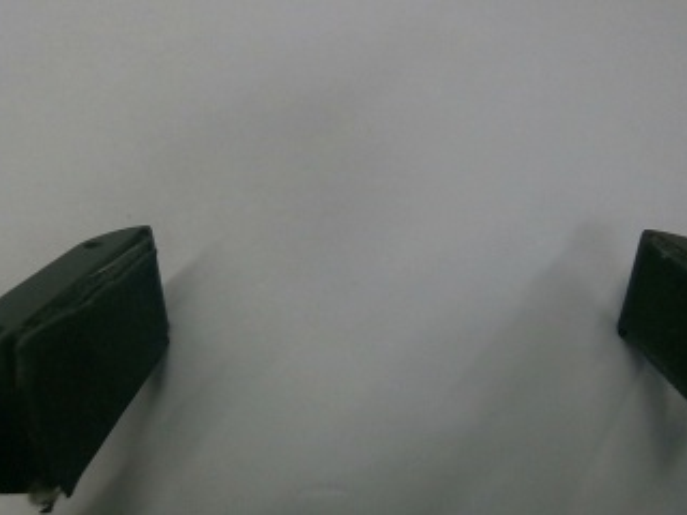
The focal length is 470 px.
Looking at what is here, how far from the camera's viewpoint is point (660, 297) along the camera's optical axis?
7.8 centimetres

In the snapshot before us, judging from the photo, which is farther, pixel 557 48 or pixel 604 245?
pixel 557 48

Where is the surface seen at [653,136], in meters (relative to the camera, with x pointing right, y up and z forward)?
(0.081, 0.032, 0.118)

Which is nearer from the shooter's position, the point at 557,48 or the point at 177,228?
the point at 177,228

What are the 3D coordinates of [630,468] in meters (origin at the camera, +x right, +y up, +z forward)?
(0.055, -0.041, 0.087)

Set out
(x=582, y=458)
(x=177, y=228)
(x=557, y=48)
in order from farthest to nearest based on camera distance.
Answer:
(x=557, y=48)
(x=177, y=228)
(x=582, y=458)

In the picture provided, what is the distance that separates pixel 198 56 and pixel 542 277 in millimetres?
106

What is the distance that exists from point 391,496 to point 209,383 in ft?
0.13

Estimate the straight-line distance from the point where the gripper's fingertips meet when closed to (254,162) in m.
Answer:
0.04

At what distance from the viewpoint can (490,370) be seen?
95 mm

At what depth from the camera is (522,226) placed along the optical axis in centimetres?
10.8

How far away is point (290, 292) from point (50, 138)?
7.3cm

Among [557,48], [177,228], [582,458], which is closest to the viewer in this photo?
[582,458]

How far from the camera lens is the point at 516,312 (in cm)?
9.9

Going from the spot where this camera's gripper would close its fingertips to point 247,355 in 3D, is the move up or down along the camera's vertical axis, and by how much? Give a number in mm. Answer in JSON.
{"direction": "down", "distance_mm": 25}

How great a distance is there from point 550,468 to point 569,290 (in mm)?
38

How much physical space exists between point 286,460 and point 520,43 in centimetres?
12.4

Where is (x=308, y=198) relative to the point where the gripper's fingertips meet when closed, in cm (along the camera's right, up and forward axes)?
(-1.8, 0.9, 0.3)

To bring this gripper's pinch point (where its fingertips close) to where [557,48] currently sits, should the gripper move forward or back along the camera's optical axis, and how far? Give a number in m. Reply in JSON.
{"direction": "forward", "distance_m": 0.022}

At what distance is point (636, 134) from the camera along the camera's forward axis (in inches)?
4.66

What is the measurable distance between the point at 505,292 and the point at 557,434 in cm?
3.0

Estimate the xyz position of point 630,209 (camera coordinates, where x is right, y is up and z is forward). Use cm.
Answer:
(7.0, 1.2, 11.0)

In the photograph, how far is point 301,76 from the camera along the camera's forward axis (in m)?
0.13

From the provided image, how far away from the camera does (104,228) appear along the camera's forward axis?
104mm

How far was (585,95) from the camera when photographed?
0.12m

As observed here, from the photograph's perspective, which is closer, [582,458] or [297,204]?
[582,458]

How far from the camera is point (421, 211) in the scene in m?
0.11
